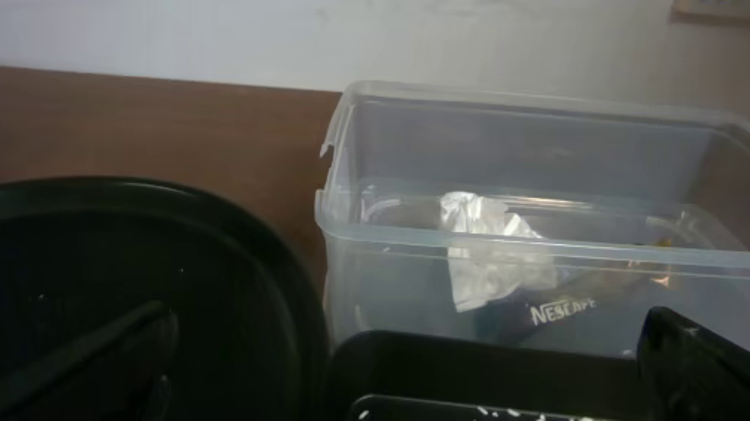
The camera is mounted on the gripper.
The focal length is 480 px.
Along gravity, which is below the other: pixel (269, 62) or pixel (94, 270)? It's pixel (94, 270).
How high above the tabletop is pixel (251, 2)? It's 10.6 cm up.
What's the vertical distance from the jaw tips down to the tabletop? The drop is 16.3 cm.
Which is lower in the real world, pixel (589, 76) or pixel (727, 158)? Pixel (589, 76) is lower.
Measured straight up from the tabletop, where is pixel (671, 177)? It's 3.9 cm up.
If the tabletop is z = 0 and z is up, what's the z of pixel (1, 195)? It's 1.5 cm up.
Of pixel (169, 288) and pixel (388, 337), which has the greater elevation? Pixel (388, 337) is higher.
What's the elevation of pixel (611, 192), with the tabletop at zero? Its height is 1.8 cm.
